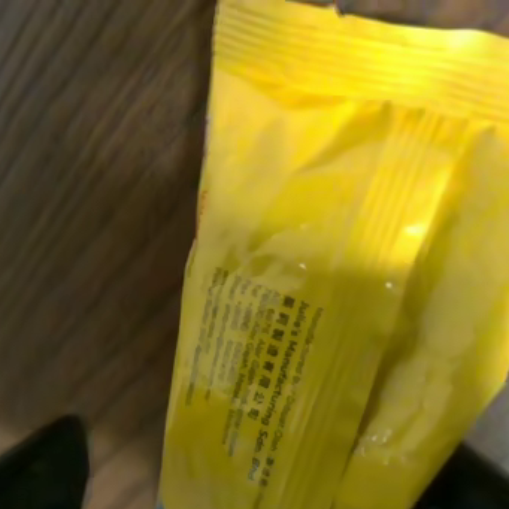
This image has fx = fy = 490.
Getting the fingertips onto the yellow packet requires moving 3 centimeters to the right, 6 centimeters up and 1 centimeter forward.
